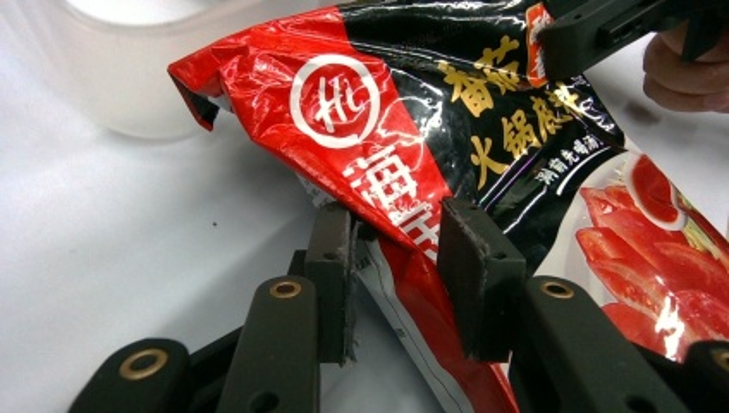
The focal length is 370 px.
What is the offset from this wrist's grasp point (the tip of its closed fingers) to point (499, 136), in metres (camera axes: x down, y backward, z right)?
(-0.030, -0.004, 0.033)

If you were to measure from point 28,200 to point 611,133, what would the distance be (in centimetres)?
19.8

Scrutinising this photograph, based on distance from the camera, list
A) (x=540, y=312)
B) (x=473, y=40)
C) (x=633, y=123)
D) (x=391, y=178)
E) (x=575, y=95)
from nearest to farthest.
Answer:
(x=540, y=312) < (x=391, y=178) < (x=473, y=40) < (x=575, y=95) < (x=633, y=123)

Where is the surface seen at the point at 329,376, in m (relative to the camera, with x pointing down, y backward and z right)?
(0.050, -0.109, -0.010)

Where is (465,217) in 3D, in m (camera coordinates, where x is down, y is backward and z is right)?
(0.002, -0.083, 0.022)

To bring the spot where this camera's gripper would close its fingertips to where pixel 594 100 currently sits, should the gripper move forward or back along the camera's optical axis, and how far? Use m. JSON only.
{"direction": "forward", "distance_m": 0.035}

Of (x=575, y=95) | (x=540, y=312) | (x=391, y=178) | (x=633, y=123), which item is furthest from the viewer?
(x=633, y=123)

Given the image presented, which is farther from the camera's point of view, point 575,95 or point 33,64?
point 575,95

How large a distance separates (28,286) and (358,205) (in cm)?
9.1

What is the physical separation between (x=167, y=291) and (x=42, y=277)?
32mm

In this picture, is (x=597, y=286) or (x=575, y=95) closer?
(x=597, y=286)

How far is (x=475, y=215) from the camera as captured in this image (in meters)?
0.08

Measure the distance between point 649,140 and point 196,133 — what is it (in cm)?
26.1

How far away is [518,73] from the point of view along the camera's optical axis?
13.3 cm

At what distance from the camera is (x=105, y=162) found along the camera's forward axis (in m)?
0.12

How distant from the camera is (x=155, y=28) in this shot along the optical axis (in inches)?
3.71

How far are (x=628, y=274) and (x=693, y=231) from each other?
0.124ft

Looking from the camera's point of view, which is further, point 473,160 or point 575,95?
point 575,95

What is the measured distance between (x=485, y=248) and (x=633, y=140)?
21.7 centimetres

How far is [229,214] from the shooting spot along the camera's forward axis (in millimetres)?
127

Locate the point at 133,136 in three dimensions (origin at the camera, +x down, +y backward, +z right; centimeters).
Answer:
(-2.5, -13.1, -8.2)

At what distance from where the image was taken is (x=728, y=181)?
23.5cm

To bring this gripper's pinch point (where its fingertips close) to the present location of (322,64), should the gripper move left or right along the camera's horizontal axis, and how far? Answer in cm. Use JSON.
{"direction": "left", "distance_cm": 2.0}

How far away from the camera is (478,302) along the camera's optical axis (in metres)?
0.07

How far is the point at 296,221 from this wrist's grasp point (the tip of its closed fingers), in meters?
0.04

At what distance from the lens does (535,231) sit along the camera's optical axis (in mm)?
106

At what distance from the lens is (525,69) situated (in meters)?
0.14
